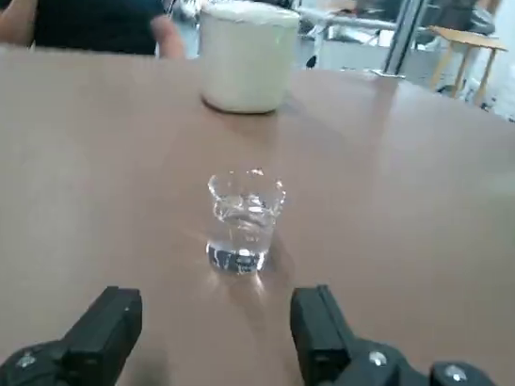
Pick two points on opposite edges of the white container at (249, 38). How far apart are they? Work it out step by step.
True span ≈ 13.0 cm
Edges: (199, 52), (292, 62)
Span in pixels = sqrt((292 - 199)^2 + (62 - 52)^2) = 94 px
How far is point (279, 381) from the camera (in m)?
0.19
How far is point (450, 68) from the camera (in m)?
2.96
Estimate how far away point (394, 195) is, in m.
0.38
